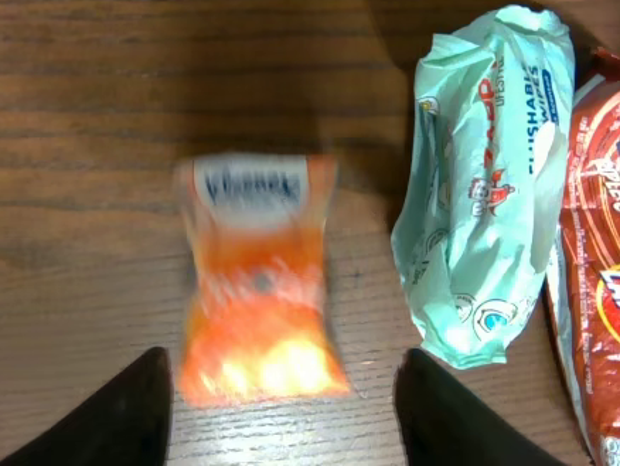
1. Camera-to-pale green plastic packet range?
approximately 13.5 centimetres
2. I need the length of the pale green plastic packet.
approximately 11.3 centimetres
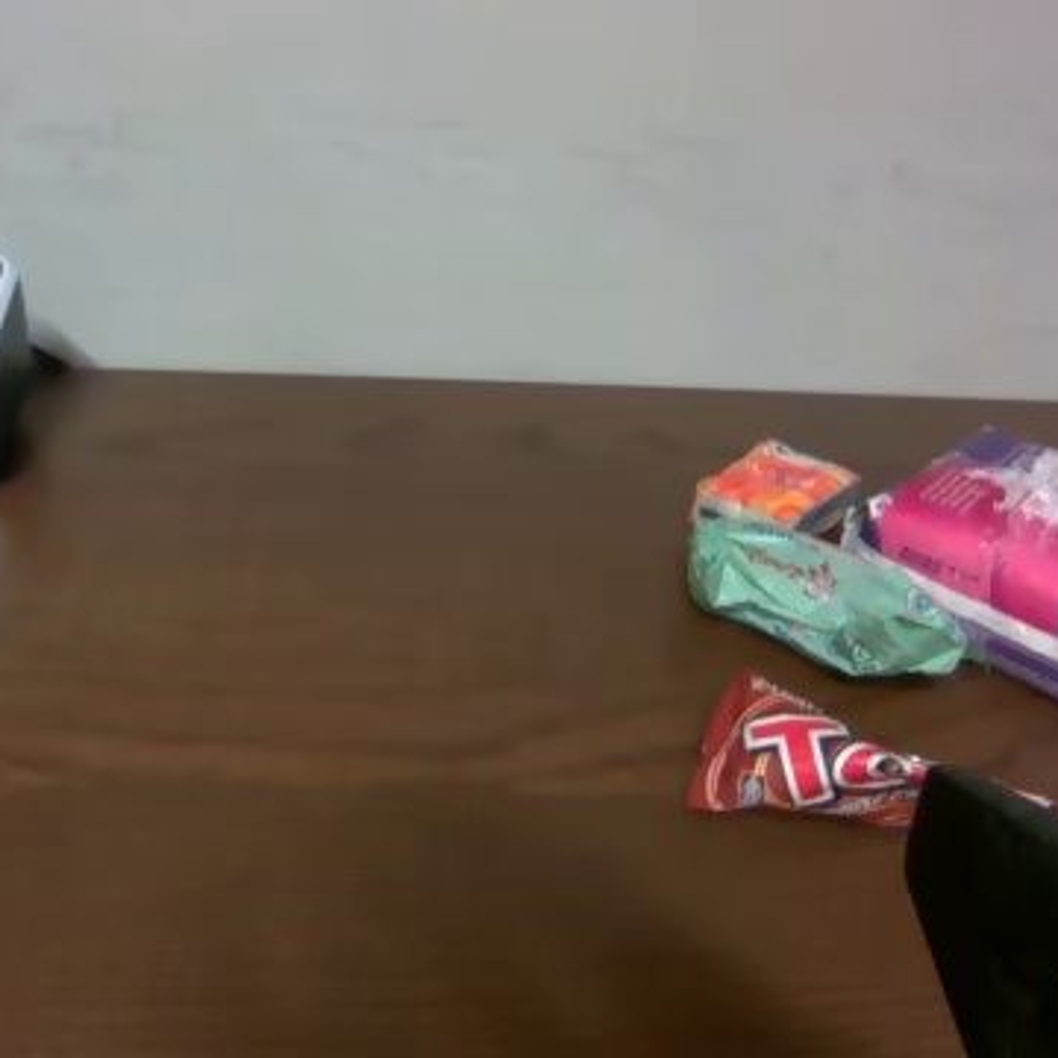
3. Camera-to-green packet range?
approximately 37.7 centimetres
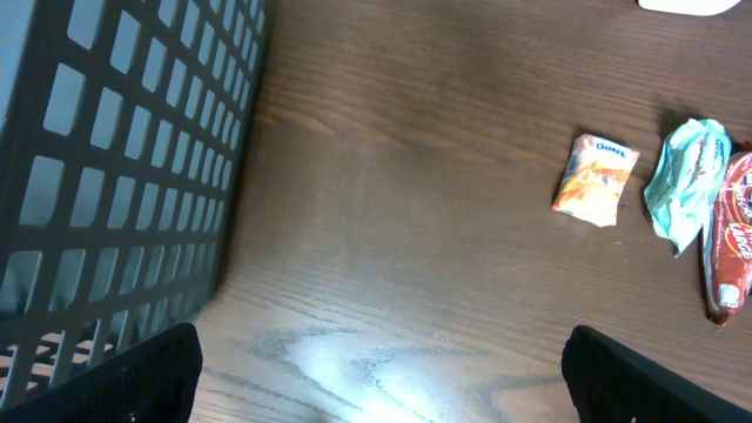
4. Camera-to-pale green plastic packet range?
approximately 32.6 centimetres
